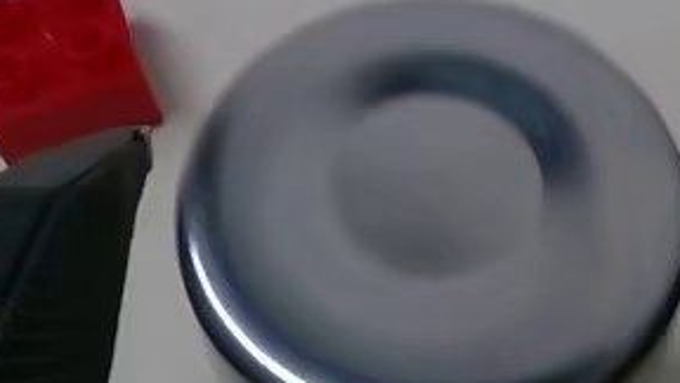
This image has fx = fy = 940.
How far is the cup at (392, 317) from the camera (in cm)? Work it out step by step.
Real size ≈ 4.3 cm
Edges: (197, 317), (674, 317)
Size in pixels = 674 − 197 = 477 px
Depth = focal length × real size ÷ size in pixels = 940 × 4.3 ÷ 477 = 8.5 cm
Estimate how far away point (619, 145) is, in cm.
9.1
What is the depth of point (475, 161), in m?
0.088
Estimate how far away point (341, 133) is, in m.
0.090
